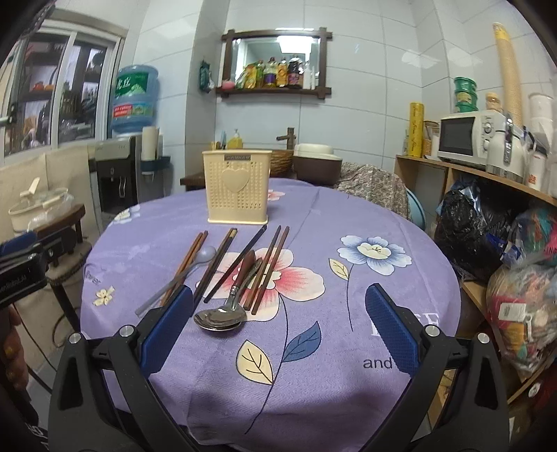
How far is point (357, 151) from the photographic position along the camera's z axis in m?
1.32

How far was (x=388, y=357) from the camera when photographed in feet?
0.50

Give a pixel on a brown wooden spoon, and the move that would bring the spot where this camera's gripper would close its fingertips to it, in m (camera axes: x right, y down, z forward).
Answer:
(245, 266), offset (-0.046, 0.022, 0.161)

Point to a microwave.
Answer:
(470,136)

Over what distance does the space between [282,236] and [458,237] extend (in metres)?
0.66

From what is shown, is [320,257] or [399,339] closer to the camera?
[399,339]

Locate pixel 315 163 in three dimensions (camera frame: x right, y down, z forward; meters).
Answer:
(0.161, -0.268, 0.908)

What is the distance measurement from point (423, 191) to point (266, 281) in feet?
4.55

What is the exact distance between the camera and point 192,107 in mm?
1028

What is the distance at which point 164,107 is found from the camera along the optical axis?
0.97 metres

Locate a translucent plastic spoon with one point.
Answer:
(181, 275)

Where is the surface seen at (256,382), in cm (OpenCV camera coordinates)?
(-1.8, 12.7, 13.7)

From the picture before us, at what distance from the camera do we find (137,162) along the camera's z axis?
2.813 ft

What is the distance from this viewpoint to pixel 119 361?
44 millimetres

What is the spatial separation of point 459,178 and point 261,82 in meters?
1.24

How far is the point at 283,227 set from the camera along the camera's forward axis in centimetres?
44.7

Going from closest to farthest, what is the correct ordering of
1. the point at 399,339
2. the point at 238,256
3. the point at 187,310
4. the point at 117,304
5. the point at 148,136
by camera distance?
the point at 399,339 → the point at 187,310 → the point at 117,304 → the point at 238,256 → the point at 148,136

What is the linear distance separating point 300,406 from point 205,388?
0.248 feet

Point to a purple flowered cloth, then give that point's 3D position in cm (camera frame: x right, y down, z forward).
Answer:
[348,296], at (8.7, 8.9, 24.7)

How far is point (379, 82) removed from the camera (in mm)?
1112

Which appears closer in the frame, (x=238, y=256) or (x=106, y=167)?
(x=238, y=256)
